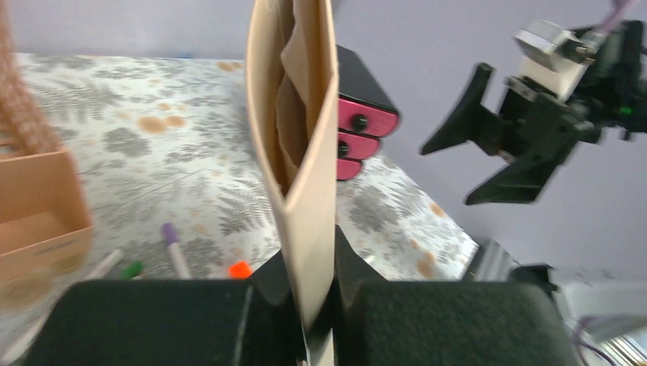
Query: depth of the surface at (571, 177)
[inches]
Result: 27.6 in.
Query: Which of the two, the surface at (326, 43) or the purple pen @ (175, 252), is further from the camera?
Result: The purple pen @ (175, 252), it's more distant.
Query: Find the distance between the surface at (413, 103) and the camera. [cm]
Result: 84.6 cm or so.
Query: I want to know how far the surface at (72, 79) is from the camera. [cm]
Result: Somewhere near 49.5 cm.
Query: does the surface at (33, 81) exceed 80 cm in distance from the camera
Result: No.
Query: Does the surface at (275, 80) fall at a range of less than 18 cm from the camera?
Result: Yes.
